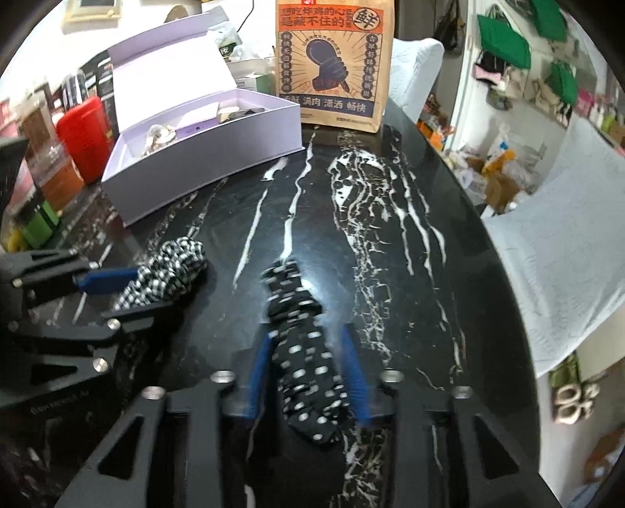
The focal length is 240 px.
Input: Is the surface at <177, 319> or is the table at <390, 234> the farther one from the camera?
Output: The table at <390, 234>
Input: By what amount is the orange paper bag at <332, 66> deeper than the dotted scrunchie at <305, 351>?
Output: 128 millimeters
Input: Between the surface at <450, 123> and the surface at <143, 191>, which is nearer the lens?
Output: The surface at <143, 191>
